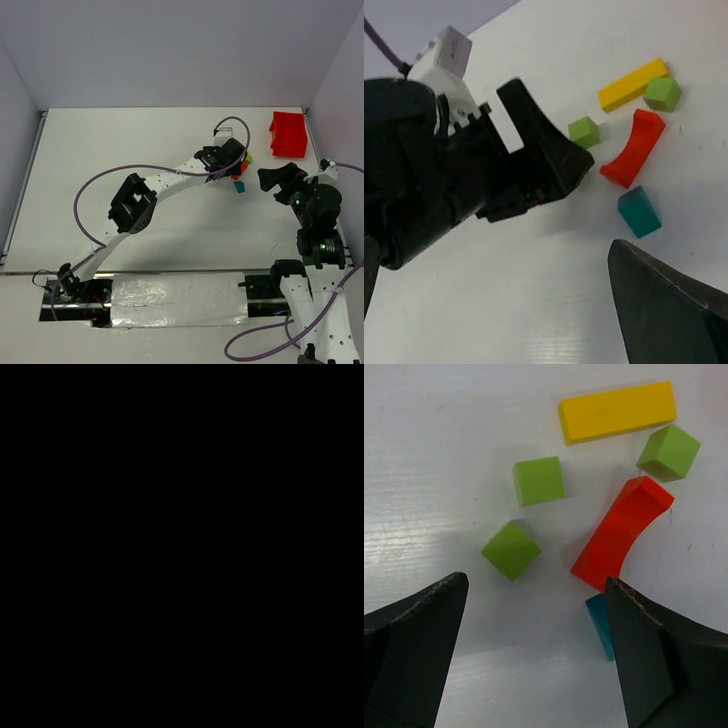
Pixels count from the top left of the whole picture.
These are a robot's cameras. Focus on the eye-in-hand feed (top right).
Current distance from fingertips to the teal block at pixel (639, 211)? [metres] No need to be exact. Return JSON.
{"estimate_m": 0.25}

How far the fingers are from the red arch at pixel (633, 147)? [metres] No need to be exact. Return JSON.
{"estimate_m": 0.29}

